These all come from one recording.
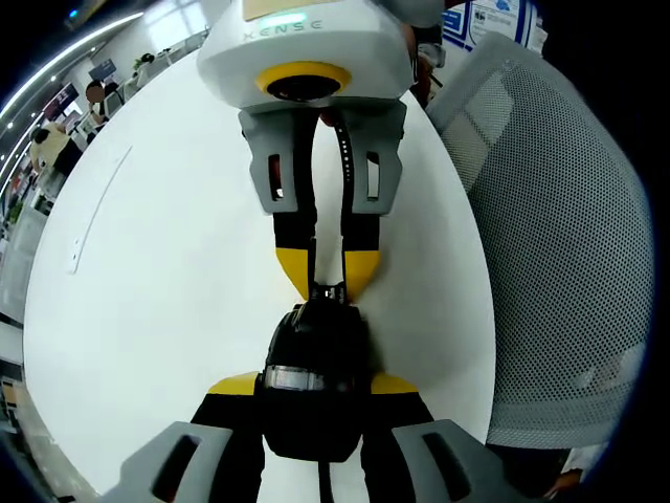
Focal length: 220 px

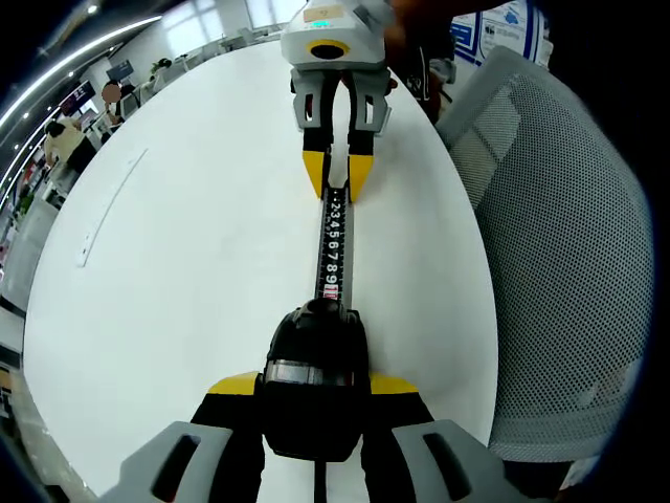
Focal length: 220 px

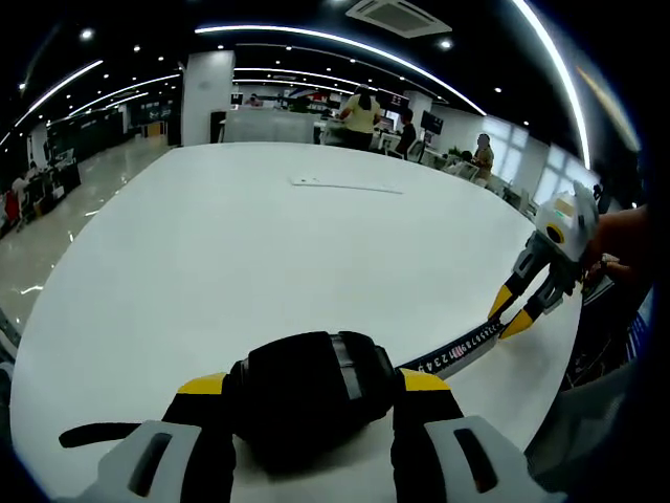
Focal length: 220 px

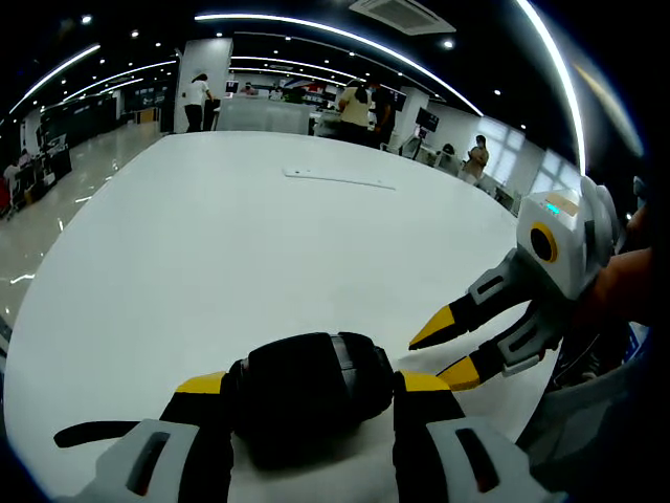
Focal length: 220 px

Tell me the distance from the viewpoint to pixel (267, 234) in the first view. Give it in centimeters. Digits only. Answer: 19
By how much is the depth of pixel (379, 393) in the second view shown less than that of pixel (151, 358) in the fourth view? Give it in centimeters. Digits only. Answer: 5
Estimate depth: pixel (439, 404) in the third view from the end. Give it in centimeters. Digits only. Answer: 13
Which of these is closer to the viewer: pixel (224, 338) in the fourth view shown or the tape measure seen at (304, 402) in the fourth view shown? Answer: tape measure seen at (304, 402) in the fourth view shown
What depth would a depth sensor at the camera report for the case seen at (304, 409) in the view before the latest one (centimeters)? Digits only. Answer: 7
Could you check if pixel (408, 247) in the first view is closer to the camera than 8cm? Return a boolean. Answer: False
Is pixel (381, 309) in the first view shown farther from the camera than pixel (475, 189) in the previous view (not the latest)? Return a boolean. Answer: False
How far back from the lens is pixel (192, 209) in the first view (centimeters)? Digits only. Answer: 22
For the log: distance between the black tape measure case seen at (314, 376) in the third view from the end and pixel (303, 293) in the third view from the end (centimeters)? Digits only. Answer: 10
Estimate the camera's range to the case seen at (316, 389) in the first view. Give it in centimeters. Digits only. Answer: 7
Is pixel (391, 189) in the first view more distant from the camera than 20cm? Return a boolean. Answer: False
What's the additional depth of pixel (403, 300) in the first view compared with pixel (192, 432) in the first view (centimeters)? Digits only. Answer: 12
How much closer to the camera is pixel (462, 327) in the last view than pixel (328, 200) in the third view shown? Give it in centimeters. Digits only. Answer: 25
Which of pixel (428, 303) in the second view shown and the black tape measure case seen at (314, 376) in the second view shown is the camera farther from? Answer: pixel (428, 303) in the second view shown
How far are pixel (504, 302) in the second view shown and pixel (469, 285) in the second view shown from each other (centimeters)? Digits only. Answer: 6
